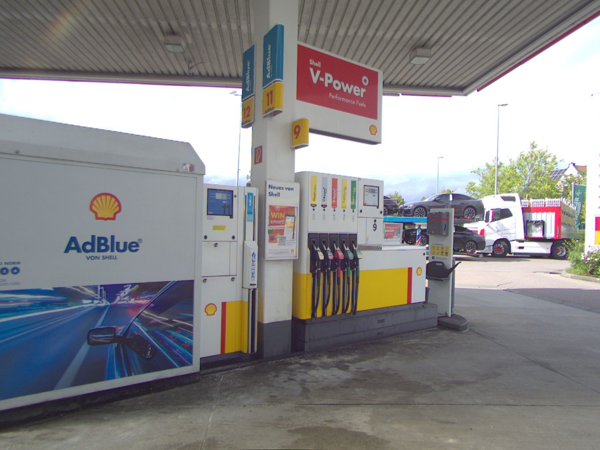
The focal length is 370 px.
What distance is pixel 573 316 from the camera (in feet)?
24.1

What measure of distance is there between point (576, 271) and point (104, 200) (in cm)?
1655

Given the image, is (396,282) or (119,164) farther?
(396,282)

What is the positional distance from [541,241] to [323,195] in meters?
24.4

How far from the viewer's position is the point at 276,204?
4.25 m

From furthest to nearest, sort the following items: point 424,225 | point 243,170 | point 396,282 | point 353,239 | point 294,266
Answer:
1. point 424,225
2. point 396,282
3. point 353,239
4. point 294,266
5. point 243,170

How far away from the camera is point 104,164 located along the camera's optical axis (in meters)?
3.06

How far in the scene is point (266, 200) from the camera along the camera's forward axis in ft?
13.6

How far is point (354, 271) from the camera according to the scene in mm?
4910

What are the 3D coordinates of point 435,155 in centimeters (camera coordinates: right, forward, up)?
(2023, 5650, 1008)

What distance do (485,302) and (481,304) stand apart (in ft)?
1.96

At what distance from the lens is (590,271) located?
45.9 feet

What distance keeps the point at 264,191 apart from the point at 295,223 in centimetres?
59

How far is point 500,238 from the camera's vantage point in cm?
2375

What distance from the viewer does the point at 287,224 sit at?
4329mm

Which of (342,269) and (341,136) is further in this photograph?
(341,136)

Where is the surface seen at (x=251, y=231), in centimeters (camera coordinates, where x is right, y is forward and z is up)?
(-54, 411, -7)

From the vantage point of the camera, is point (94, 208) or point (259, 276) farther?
point (259, 276)

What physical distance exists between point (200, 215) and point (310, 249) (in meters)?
1.41

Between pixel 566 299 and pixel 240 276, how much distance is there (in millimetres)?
8561

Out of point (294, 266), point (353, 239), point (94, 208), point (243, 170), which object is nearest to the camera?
point (94, 208)

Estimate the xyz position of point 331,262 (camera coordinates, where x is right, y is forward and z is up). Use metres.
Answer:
(0.39, 4.67, -0.45)

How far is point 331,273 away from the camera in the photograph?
185 inches
